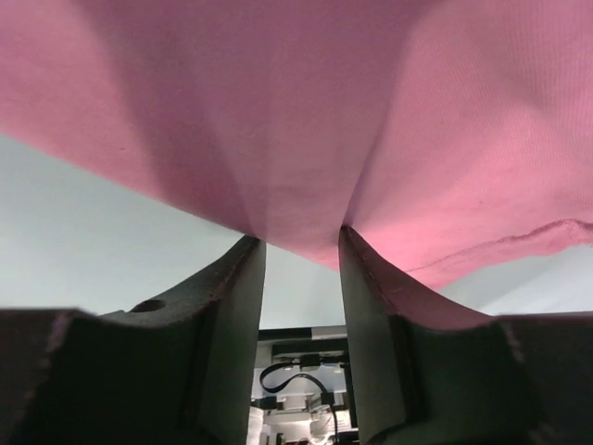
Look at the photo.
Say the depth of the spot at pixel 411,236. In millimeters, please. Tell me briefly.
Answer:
In this image, the depth of the spot at pixel 411,236 is roughly 170 mm.
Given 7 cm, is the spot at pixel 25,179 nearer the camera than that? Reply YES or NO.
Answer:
NO
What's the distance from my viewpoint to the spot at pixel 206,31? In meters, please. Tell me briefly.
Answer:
Relative to the camera, the spot at pixel 206,31 sits at a depth of 0.092 m.
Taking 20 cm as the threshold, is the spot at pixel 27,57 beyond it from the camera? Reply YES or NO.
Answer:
NO
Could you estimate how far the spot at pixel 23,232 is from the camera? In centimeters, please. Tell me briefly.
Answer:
From the lens, the spot at pixel 23,232 is about 16.0 cm away.
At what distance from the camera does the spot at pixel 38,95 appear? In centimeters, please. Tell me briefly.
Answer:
The camera sees the spot at pixel 38,95 at a depth of 10.6 cm.
